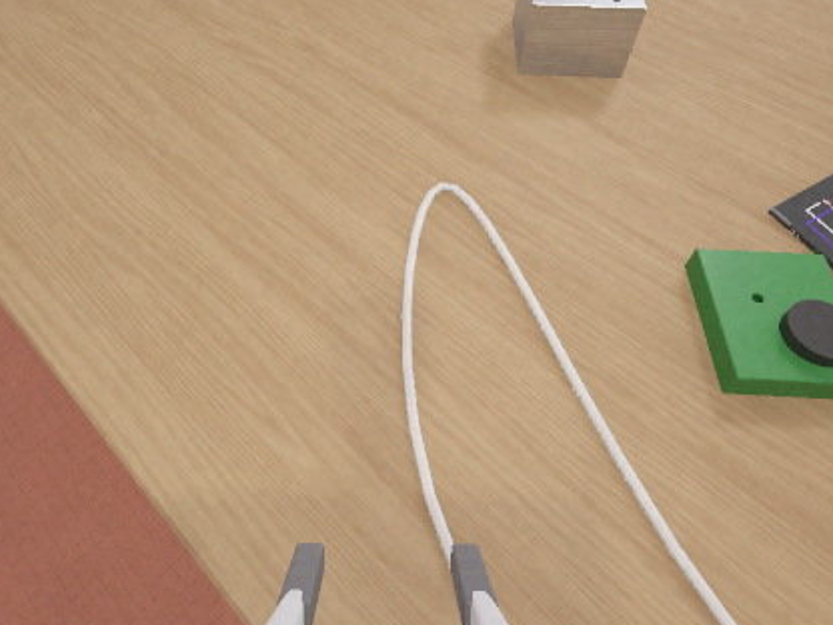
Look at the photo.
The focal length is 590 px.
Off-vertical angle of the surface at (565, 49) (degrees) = 0
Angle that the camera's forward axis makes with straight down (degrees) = 34
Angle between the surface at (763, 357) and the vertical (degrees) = 90
